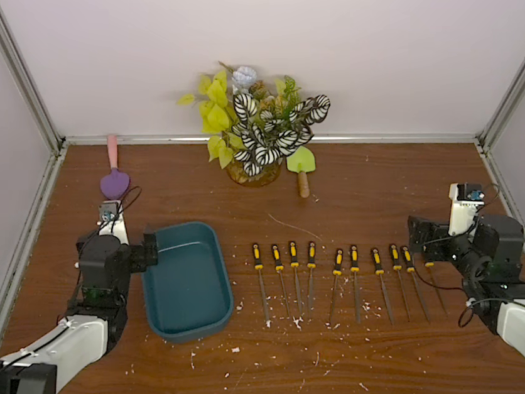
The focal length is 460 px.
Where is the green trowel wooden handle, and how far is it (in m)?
(303, 162), 1.193 m
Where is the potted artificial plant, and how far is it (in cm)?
(250, 125), 90.1 cm
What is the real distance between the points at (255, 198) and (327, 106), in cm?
28.8
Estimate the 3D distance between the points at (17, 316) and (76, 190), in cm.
32.9
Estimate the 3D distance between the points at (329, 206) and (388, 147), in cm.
25.5
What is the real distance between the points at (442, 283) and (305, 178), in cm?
38.9
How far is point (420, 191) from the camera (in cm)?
113.5
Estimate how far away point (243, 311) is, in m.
0.929
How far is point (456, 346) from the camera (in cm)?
88.7
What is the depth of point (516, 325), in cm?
58.2
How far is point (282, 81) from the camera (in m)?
1.032
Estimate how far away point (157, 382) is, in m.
0.845
